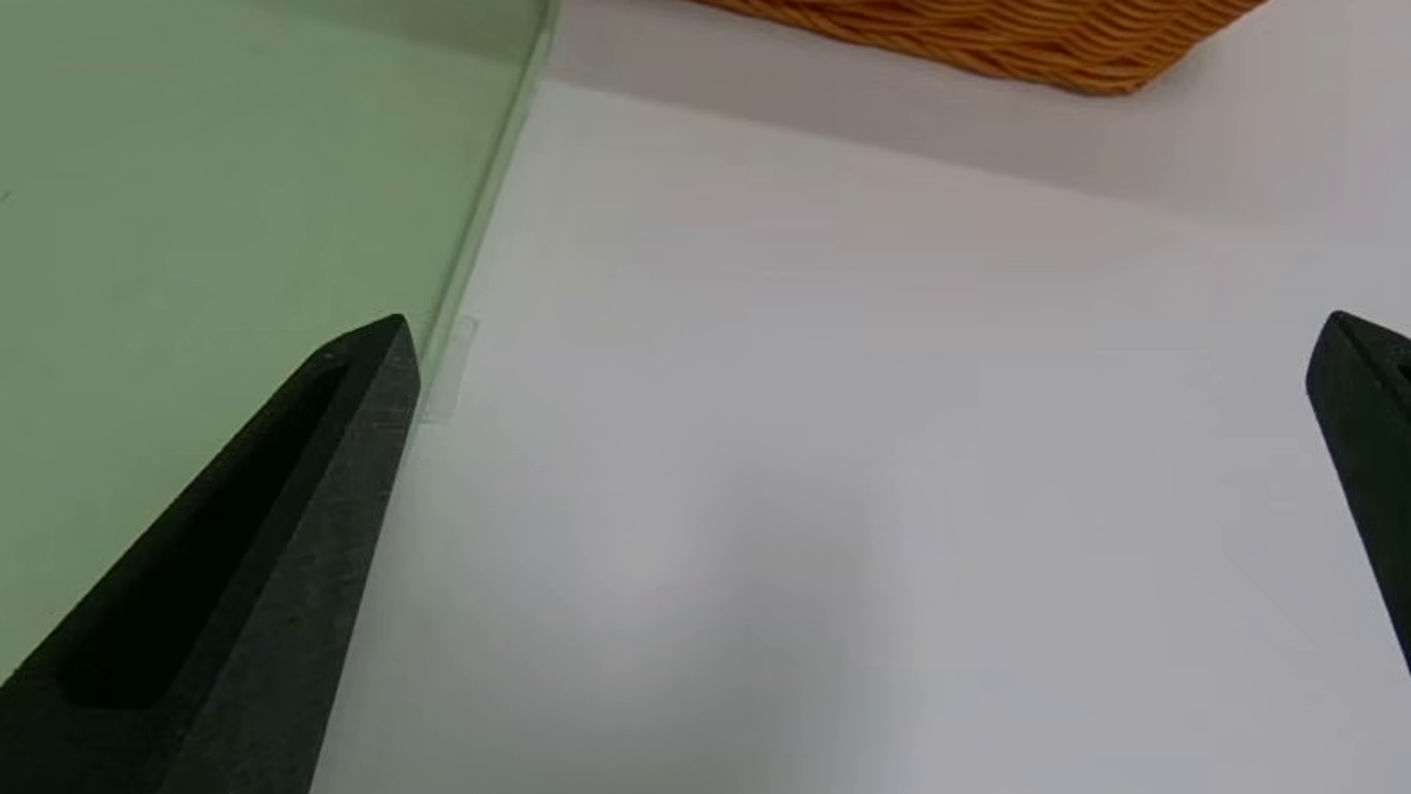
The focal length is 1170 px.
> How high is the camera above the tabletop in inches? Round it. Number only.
10
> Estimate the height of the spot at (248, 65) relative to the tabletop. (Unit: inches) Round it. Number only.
0
